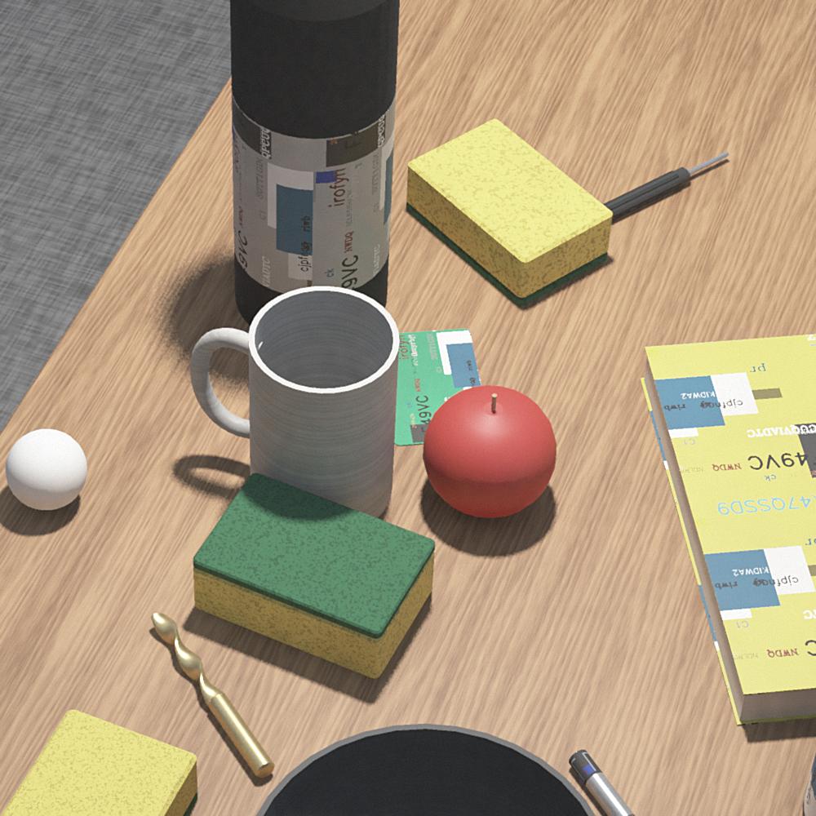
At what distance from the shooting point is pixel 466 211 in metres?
1.493

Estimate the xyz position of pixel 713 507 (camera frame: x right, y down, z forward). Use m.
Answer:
(0.160, 0.052, 1.358)

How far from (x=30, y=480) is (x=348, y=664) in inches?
7.65

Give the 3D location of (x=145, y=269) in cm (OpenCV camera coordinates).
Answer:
(-15.2, -8.0, 150.4)

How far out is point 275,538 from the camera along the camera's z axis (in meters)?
1.316

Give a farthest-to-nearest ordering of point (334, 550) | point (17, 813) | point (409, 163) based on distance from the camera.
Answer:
point (409, 163)
point (334, 550)
point (17, 813)

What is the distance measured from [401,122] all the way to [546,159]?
0.389 ft

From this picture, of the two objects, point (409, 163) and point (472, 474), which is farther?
point (409, 163)

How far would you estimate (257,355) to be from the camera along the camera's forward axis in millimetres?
1304

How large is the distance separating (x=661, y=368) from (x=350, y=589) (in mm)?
242

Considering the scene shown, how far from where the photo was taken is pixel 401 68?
1.638m

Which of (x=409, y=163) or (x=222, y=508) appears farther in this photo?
(x=409, y=163)

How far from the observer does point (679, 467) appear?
4.519ft

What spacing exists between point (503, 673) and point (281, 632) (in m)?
0.114

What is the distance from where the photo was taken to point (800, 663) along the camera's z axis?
1289mm

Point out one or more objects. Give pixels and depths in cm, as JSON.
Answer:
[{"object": "screwdriver", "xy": [655, 188], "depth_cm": 155.4}, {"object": "ball", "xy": [46, 469], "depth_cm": 134.4}]

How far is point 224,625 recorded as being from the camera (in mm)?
1326

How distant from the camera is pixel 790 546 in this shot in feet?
4.402
